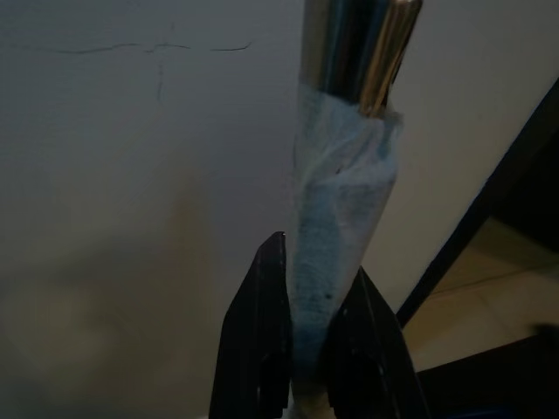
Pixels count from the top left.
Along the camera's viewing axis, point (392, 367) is 0.063 m out.
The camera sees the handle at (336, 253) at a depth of 0.059 m.
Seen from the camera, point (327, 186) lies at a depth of 0.056 m.
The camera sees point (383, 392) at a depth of 0.061 m.
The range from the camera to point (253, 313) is 0.068 m.
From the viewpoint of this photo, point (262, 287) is 0.073 m away.
